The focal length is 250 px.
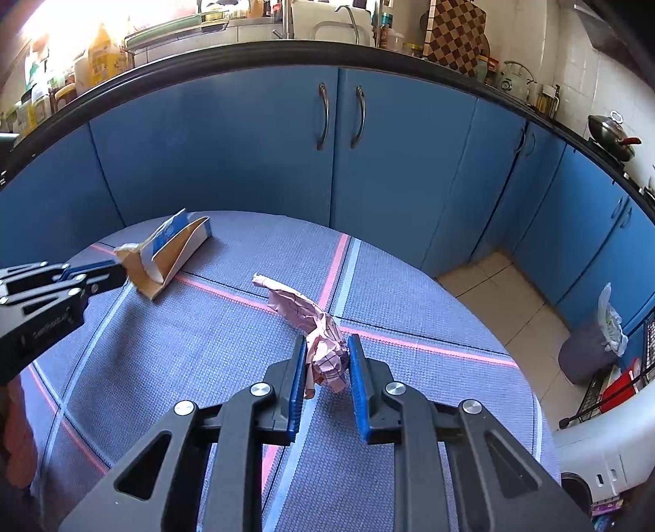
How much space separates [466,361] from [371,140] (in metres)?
0.398

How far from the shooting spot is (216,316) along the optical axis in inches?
6.19

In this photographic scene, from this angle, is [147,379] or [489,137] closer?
[147,379]

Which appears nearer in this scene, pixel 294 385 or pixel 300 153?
pixel 294 385

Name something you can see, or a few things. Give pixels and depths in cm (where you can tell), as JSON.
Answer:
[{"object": "crumpled pink paper", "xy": [315, 332], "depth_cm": 11.8}, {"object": "grey trash bin", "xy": [590, 352]}, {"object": "wire rack", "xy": [626, 381]}]

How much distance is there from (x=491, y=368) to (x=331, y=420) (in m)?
0.113

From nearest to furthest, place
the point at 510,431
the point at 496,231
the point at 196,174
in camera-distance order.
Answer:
the point at 510,431 → the point at 196,174 → the point at 496,231

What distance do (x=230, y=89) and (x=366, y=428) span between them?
369 mm

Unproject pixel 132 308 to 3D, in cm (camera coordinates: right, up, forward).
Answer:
(-15.3, -2.4, 15.4)

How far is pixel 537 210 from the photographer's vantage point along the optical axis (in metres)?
0.860

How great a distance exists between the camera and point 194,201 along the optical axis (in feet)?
1.107

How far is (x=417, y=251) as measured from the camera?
0.752 m

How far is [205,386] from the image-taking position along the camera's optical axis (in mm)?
125

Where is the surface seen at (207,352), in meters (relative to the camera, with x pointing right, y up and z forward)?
(-0.075, -0.046, 0.140)

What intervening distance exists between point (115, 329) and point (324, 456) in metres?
0.173

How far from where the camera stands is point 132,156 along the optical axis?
0.776 feet

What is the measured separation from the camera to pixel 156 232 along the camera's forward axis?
170 millimetres

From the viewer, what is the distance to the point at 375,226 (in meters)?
0.579
